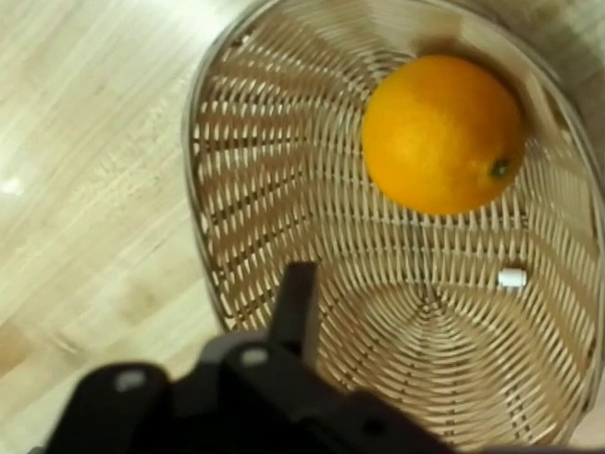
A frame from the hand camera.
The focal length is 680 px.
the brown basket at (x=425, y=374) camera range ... 32.0 centimetres
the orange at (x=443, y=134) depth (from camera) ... 21.6 centimetres
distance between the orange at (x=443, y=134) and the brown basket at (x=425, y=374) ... 14.5 centimetres
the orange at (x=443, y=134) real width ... 5.6 centimetres
